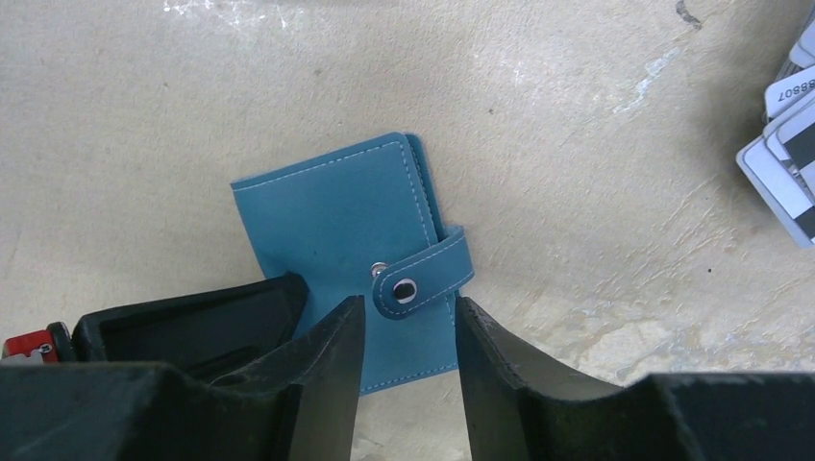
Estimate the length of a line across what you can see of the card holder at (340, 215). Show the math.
Real size ≈ 10.6 cm
Edge pixels: (330, 153), (401, 382)
Apparent size = √((401 − 330)² + (382 − 153)²) = 240 px
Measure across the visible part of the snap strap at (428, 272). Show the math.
Real size ≈ 4.4 cm
Edge pixels: (375, 303), (468, 249)
Apparent size = √((468 − 375)² + (303 − 249)²) = 108 px
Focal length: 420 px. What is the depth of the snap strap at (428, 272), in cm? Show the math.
Depth = focal length × real size / apparent size = 420 × 4.4 / 108 = 17.1 cm
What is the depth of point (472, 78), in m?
0.159
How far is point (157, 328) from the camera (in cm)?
12.8
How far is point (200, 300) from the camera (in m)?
0.137
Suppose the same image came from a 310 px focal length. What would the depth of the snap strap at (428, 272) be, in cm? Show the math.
Depth = focal length × real size / apparent size = 310 × 4.4 / 108 = 12.6 cm
